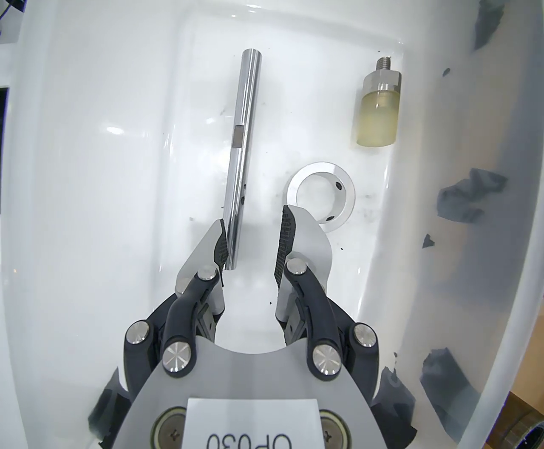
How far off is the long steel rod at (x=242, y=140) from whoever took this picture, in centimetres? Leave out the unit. 14.3
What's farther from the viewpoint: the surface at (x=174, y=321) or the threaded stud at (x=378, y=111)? threaded stud at (x=378, y=111)
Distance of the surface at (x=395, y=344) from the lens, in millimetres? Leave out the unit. 139
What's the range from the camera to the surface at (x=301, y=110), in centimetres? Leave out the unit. 14.8
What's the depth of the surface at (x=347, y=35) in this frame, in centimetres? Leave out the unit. 14.3
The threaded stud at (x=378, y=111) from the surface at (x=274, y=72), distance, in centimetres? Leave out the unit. 7.9
